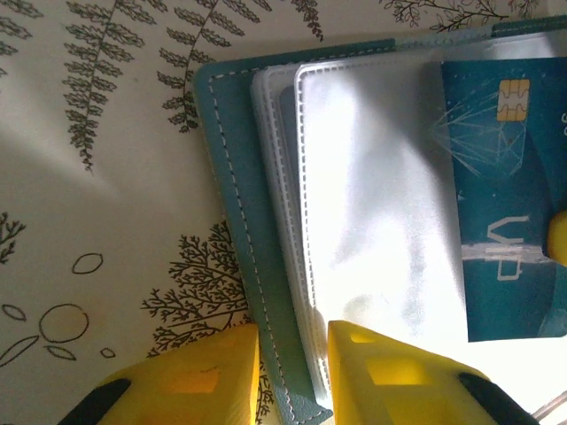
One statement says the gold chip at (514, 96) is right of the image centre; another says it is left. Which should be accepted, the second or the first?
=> The first
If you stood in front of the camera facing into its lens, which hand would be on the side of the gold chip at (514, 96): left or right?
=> Left
